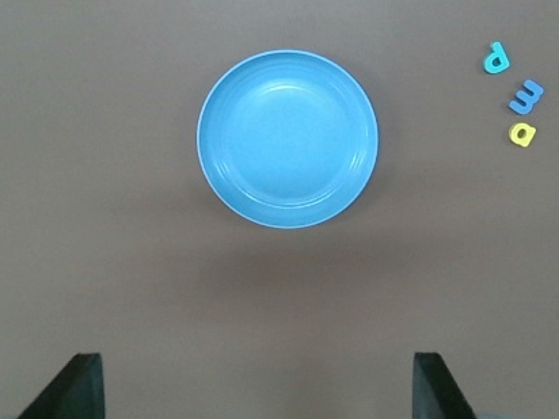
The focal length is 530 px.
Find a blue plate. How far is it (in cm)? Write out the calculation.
Location: (286, 122)
Endpoints: (223, 75), (350, 202)
Apparent size = √((350 - 223)² + (202 - 75)²) = 180 px
Real size ≈ 19.7 cm
Distance from the camera = focal length · real size / apparent size = 530 · 19.7 / 180 = 58.0 cm
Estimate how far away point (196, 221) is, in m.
0.621
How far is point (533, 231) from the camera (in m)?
0.617
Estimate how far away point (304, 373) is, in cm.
65.7
